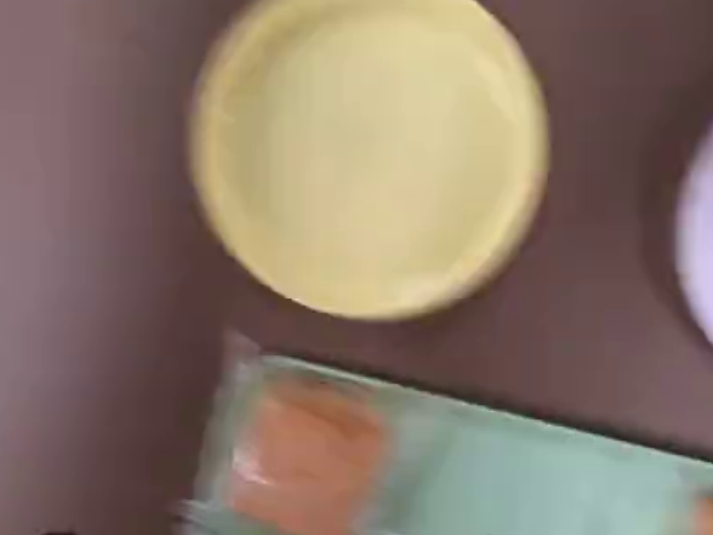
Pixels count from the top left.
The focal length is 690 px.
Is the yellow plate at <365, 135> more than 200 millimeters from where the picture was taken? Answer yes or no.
Yes.
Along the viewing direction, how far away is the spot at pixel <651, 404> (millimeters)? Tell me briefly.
Somewhere near 407 millimeters.
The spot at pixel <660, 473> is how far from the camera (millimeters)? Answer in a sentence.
It's roughly 408 millimeters from the lens.
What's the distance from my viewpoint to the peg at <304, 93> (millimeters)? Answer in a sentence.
I'd need a view that shows the peg, and this one doesn't.
